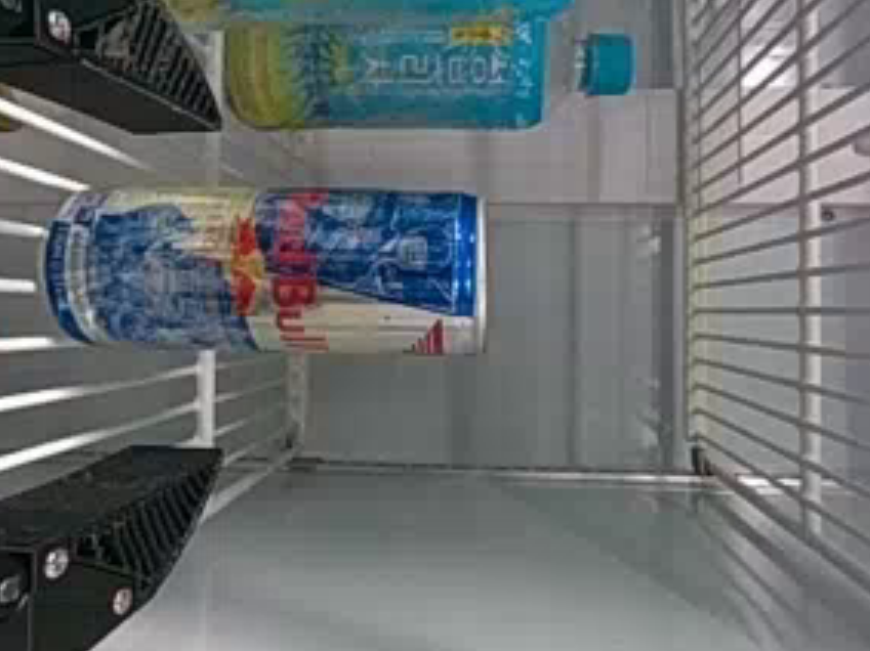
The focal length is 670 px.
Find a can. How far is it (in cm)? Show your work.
Location: (229, 268)
Edges: (44, 267), (483, 274)
Size in the image = sqrt((483 - 44)^2 + (274 - 267)^2) = 439 px
Actual size ≈ 13.1 cm
Distance from the camera = focal length * actual size / size in the image = 670 * 13.1 / 439 = 20.0 cm
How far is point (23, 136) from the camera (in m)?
0.50
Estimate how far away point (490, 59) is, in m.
0.32
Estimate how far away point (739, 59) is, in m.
0.38
